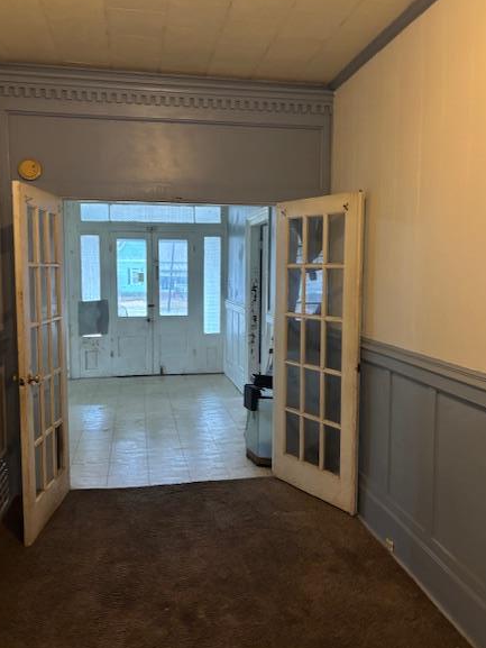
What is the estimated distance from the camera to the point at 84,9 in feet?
8.36

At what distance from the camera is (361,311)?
322cm

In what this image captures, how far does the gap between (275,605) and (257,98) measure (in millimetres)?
3042

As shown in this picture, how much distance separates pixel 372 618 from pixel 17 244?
245cm

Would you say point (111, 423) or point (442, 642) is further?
point (111, 423)

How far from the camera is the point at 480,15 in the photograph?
6.86 feet

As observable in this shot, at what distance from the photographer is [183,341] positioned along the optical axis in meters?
7.36

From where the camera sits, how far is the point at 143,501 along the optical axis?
3.43m

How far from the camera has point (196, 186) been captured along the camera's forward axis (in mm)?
3619

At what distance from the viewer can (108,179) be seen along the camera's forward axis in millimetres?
3483

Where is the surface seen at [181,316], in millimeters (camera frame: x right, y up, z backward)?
(-853, 110, -7286)

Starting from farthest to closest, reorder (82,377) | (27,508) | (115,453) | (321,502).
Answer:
(82,377) > (115,453) > (321,502) > (27,508)

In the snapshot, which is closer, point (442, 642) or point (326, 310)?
point (442, 642)

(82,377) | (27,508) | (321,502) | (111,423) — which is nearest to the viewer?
(27,508)

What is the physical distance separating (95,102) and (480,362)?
2.78 metres

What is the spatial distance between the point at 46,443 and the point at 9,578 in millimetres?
789

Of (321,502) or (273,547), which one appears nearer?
(273,547)

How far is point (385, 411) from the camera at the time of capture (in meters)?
2.97

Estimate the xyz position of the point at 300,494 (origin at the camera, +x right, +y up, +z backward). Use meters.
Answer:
(0.38, -1.13, -3.54)

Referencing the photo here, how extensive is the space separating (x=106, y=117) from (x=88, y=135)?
0.17 m

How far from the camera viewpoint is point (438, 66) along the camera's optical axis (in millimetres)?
2388

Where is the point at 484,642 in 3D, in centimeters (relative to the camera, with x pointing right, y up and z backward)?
(96, -126, -214)

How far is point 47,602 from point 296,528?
1.39 meters
